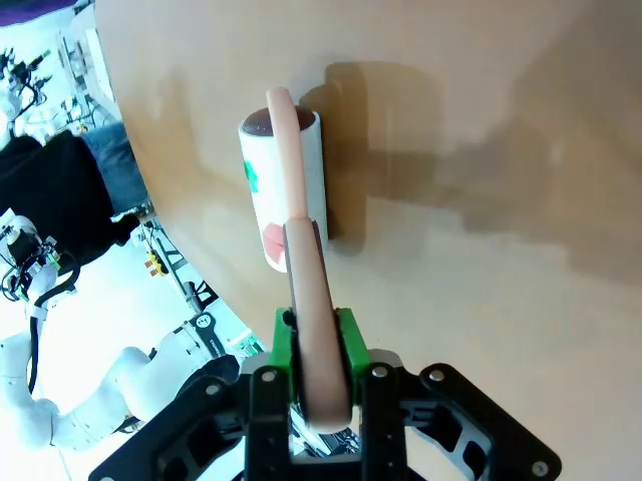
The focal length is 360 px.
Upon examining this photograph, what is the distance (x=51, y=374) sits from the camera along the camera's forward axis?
8.639 ft

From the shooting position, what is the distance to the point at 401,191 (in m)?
0.181

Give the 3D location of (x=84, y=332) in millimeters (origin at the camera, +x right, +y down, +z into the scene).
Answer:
(-2277, 815, 2922)

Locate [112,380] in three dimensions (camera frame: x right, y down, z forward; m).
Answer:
(-0.518, 0.330, 0.760)

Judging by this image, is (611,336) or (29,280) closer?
(611,336)

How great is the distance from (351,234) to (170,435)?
172 mm

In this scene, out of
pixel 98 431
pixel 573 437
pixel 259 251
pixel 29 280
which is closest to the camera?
pixel 573 437

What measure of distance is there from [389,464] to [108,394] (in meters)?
0.900

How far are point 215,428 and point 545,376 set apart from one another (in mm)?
158

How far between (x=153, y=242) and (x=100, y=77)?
0.929 meters

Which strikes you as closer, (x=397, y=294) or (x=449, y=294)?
(x=449, y=294)

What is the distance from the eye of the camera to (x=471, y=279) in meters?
0.170

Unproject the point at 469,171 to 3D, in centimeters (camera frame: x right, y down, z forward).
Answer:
(6.2, -3.2, 14.3)

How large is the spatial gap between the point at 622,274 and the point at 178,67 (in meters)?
0.385

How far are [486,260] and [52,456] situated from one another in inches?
144.43

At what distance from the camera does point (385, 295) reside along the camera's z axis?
238mm

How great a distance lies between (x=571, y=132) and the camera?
0.100m

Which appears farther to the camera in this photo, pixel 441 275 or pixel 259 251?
pixel 259 251

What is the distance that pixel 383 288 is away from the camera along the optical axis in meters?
0.235

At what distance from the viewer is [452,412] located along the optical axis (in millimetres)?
96

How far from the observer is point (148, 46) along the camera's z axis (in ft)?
1.150

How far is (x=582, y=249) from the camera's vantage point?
0.115 metres

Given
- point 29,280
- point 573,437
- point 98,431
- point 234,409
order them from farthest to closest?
point 98,431 → point 29,280 → point 573,437 → point 234,409
